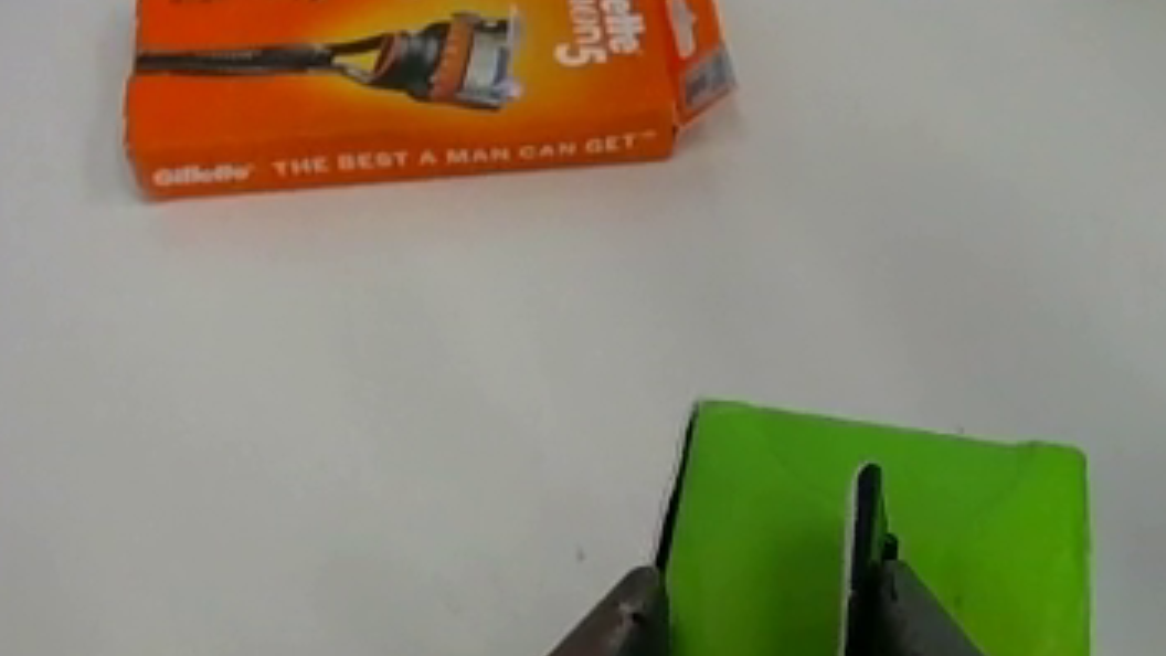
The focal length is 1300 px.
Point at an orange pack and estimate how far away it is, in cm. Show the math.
Location: (415, 61)
Endpoints: (132, 80), (720, 36)
Size in the image = √((720 − 132)² + (80 − 36)²) = 590 px
True size ≈ 19.5 cm
Distance = focal length × true size / size in the image = 1300 × 19.5 / 590 = 43.0 cm
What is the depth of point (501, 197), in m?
0.435
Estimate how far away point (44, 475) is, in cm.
35.8
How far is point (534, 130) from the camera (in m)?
0.427
